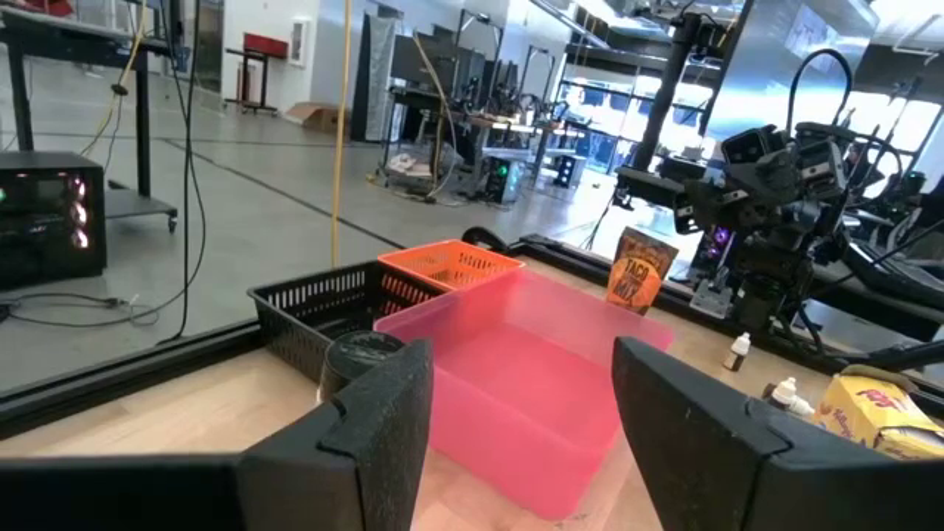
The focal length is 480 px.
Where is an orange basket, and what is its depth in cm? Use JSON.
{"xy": [453, 264], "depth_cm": 60.0}
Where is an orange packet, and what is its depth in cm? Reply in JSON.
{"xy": [643, 258], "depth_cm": 61.3}
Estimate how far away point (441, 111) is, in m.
4.560
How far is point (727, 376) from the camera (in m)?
0.549
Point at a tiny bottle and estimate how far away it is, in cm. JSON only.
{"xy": [735, 359], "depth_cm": 57.4}
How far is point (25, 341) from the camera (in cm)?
157.7
